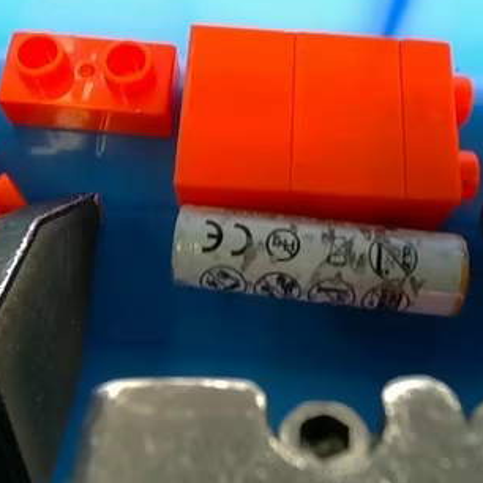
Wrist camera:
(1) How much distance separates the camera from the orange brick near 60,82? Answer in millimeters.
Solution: About 107 millimeters
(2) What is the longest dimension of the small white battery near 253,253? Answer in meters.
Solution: About 0.046 meters
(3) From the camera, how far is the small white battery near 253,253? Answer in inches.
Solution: About 3.7 inches
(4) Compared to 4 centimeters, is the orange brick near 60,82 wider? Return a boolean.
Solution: False
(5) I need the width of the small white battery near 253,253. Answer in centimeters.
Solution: About 1.2 centimeters
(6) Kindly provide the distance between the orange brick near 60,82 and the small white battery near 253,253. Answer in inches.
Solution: About 1.8 inches
